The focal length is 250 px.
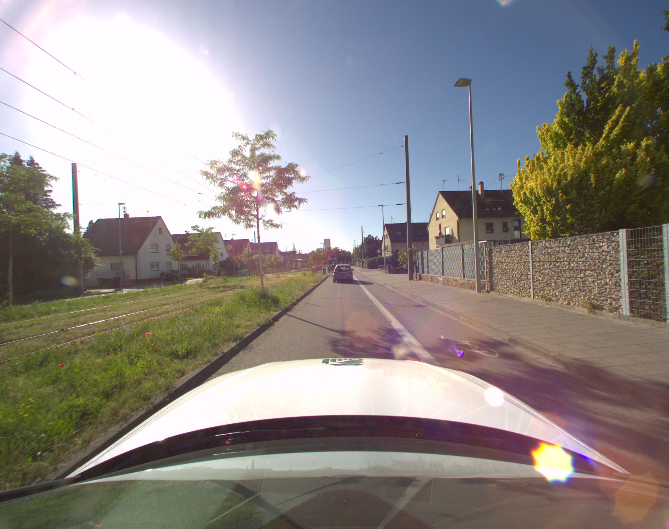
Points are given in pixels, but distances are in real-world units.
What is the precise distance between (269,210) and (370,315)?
591 cm

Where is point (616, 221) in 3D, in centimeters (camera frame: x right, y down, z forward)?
(895, -131, 808)

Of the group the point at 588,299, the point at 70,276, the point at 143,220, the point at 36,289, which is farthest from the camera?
the point at 143,220

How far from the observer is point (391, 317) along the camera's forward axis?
723 cm

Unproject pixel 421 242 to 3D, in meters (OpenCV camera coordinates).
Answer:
(18.84, -4.70, 57.13)

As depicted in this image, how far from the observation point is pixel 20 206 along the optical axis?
358 inches

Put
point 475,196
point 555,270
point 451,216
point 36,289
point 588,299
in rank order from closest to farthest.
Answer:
point 588,299
point 555,270
point 475,196
point 36,289
point 451,216

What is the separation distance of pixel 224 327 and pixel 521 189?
10.1 metres

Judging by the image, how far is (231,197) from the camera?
801 centimetres

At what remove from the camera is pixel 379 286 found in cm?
1704

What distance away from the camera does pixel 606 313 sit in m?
5.53

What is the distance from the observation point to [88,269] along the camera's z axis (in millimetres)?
22476

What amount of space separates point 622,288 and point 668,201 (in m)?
4.06

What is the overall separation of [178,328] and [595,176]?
11.0 m

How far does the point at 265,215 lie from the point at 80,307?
8483 mm

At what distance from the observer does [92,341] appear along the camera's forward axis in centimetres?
514

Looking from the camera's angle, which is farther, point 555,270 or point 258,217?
point 258,217

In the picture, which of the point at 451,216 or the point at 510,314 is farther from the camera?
the point at 451,216

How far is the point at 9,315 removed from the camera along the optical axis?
27.1 ft

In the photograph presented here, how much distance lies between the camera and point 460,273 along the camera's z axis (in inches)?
492

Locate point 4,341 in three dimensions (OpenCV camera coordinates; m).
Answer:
(-7.33, 1.68, 5.48)

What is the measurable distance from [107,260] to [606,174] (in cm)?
4788
